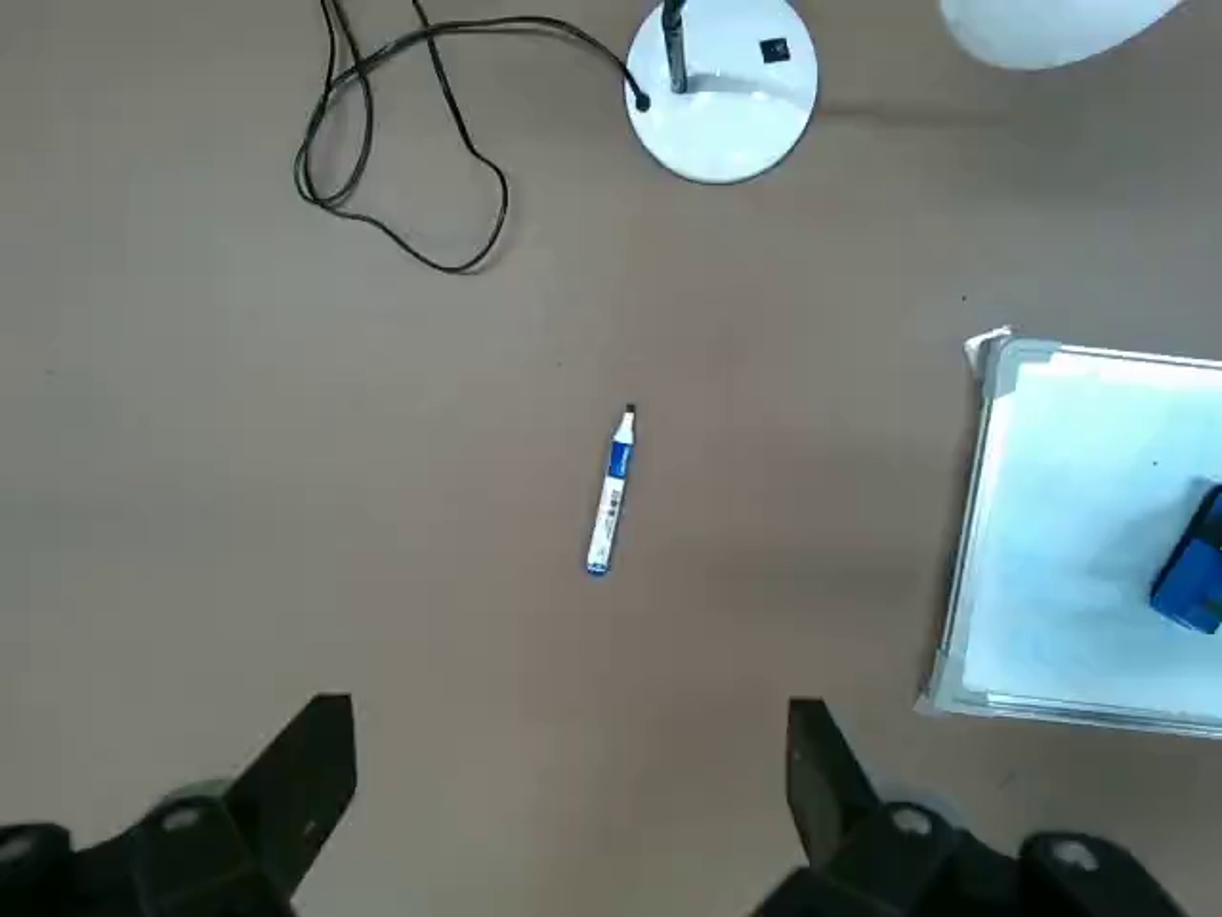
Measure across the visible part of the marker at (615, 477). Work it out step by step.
Physical span ~ 13.6 cm
Opposite edges: (595, 573), (631, 403)
Apparent span = sqrt((631 - 595)**2 + (573 - 403)**2) = 174 px
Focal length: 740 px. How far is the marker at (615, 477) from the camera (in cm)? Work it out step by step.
Depth = focal length * physical span / apparent span = 740 * 13.6 / 174 = 57.8 cm
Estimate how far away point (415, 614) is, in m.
0.604
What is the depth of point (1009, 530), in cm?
57.3
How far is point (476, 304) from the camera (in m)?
0.573
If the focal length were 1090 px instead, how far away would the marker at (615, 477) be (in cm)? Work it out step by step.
Depth = focal length * physical span / apparent span = 1090 * 13.6 / 174 = 85.2 cm
